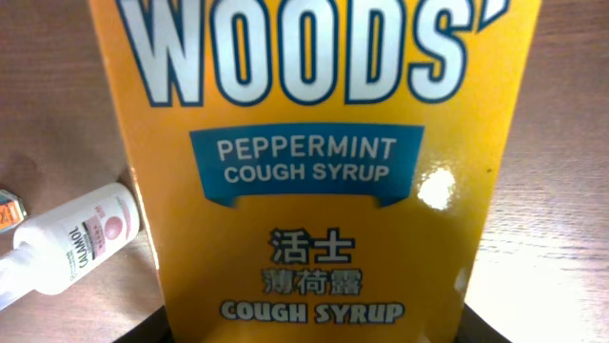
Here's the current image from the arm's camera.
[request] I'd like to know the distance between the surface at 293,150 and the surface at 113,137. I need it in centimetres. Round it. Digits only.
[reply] 31
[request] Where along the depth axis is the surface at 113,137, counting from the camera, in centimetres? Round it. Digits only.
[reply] 29
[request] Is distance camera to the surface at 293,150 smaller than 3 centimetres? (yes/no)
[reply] no
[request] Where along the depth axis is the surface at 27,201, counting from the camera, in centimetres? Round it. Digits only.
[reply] 34
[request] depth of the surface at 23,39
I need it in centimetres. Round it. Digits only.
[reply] 28
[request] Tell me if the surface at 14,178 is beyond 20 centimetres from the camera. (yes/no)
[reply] yes
